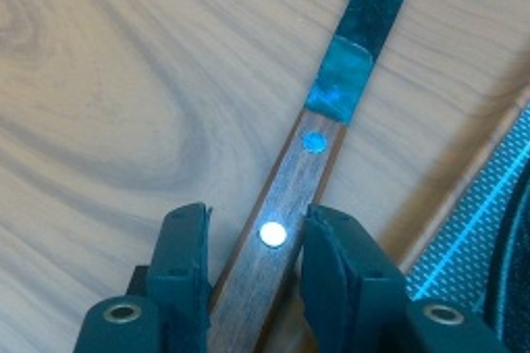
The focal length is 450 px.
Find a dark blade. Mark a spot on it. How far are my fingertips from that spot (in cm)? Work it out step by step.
Where the fingertips would meet: pixel (254, 258), depth ≈ 11.2 cm
Dark blade: pixel (375, 17), depth ≈ 13.2 cm
Forward = object depth − fingertip depth = 13.2 − 11.2 = 2.0 cm
Right of the fingertips ≈ 3.7 cm
Down from the fingertips ≈ -7.0 cm
Total distance = √(forward² + right² + down²) = √(2.0² + 3.7² + (-7.0)²) = 8.2 cm
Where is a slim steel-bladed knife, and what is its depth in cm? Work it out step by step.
Pixel: (254, 273)
Opposite edges: (251, 216), (299, 236)
Span in pixels = √((299 − 251)² + (236 − 216)²) = 52 px
Actual span ≈ 1.2 cm
Depth = focal length × actual span ÷ span in pixels = 450 × 1.2 ÷ 52 = 10.4 cm
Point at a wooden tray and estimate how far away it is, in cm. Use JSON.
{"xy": [11, 115], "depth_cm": 12.5}
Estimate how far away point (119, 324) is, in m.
0.065
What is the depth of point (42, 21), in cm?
13.6
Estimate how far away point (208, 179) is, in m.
0.120
